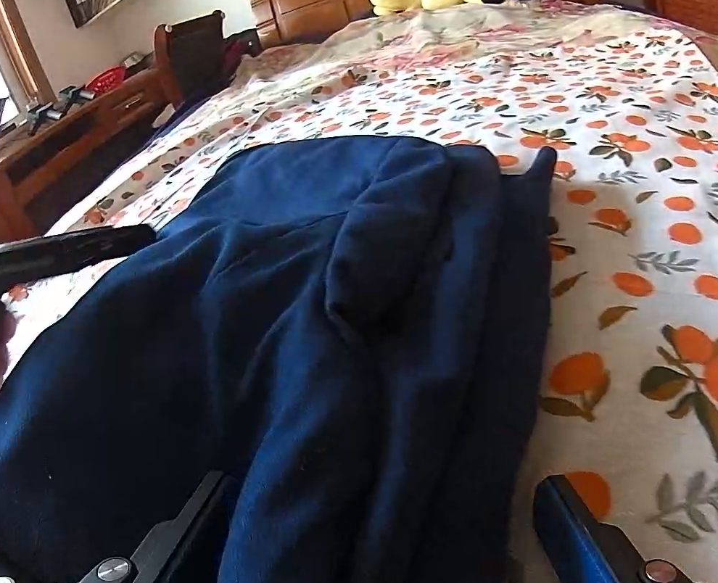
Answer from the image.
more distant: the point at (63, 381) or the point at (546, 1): the point at (546, 1)
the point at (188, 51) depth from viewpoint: 124.8 cm
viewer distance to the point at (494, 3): 113.7 cm
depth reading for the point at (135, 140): 156.6 cm
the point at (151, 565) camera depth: 6.4 cm
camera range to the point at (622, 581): 5.3 cm
